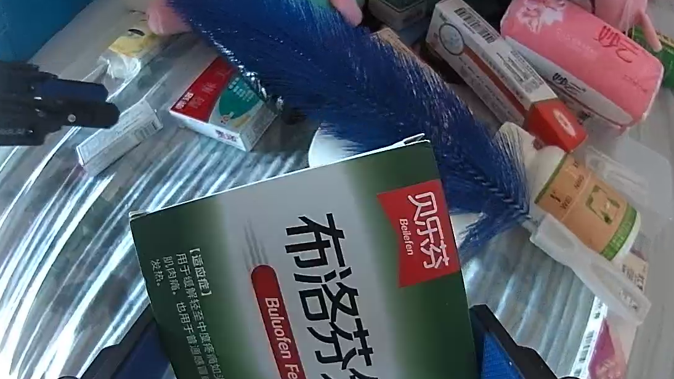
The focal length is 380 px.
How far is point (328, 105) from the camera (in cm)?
20.3
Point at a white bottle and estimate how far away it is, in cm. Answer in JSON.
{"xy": [565, 190], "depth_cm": 17.1}
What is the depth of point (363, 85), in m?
0.195
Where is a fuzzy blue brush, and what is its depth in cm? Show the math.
Location: (369, 92)
Opposite edges: (316, 119), (381, 41)
Span in the image = √((381 − 316)² + (119 − 41)²) = 102 px
Real span ≈ 5.6 cm
Depth = focal length × real span ÷ span in the image = 380 × 5.6 ÷ 102 = 20.9 cm
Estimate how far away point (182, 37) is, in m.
0.326
